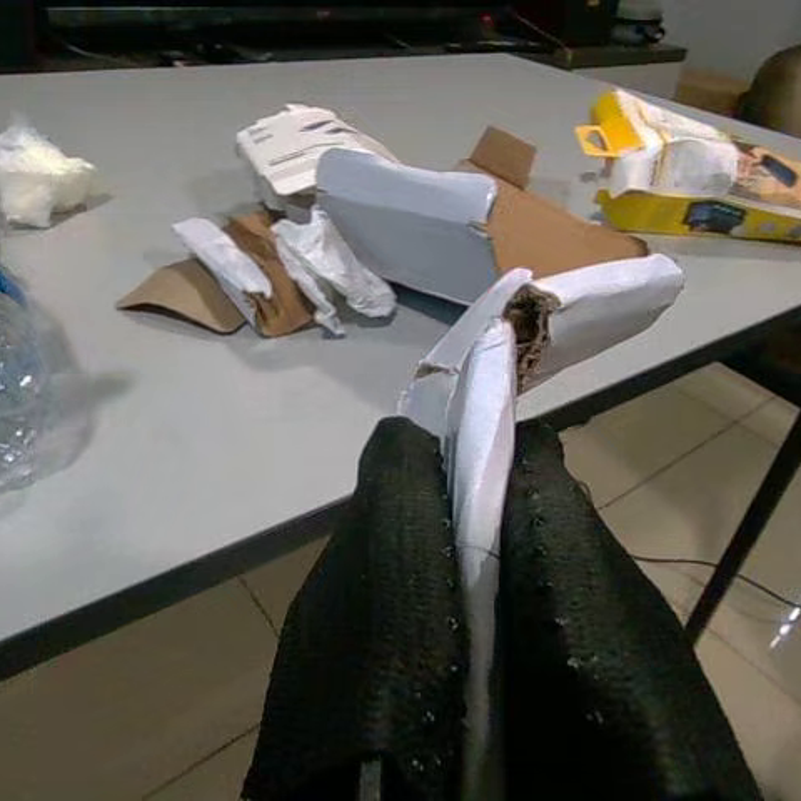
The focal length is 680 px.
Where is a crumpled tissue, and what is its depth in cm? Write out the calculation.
Position in the image: (35, 172)
Endpoints: (9, 223), (57, 147)
Span in pixels = sqrt((57 - 9)**2 + (223 - 147)**2) = 90 px
Physical span ~ 5.3 cm
Distance = focal length * physical span / span in pixels = 680 * 5.3 / 90 = 40.0 cm
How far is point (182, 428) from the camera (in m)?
0.259
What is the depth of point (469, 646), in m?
0.063
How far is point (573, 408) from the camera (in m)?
0.298
